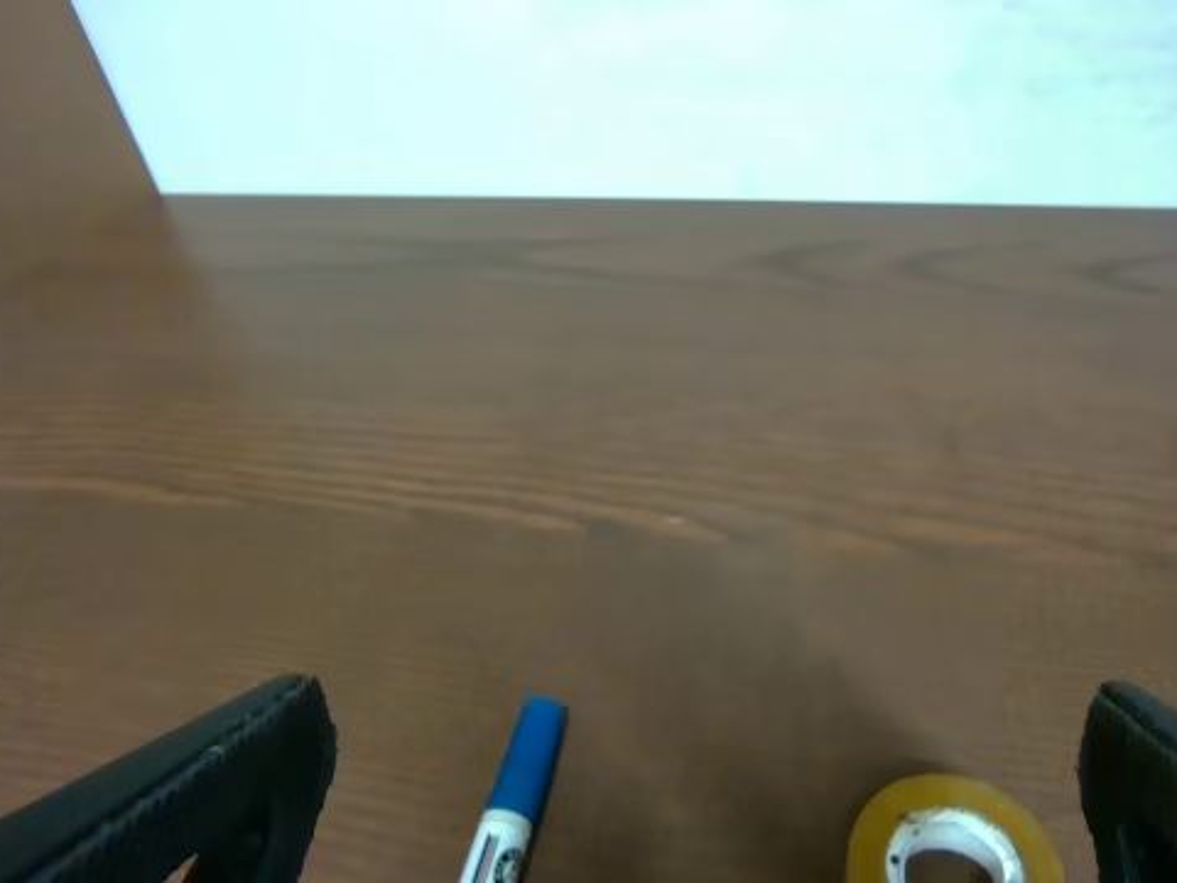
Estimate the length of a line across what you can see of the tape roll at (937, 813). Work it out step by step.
Real size ≈ 5.0 cm
Opposite edges: (854, 827), (1040, 827)
Apparent size = 1040 − 854 = 186 px
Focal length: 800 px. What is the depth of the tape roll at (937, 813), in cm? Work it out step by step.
Depth = focal length × real size ÷ apparent size = 800 × 5.0 ÷ 186 = 21.5 cm
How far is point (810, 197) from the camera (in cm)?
57.5
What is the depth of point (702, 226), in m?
0.556
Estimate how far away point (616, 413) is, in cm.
39.6
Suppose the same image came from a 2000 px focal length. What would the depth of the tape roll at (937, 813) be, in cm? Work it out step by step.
Depth = focal length × real size ÷ apparent size = 2000 × 5.0 ÷ 186 = 53.8 cm
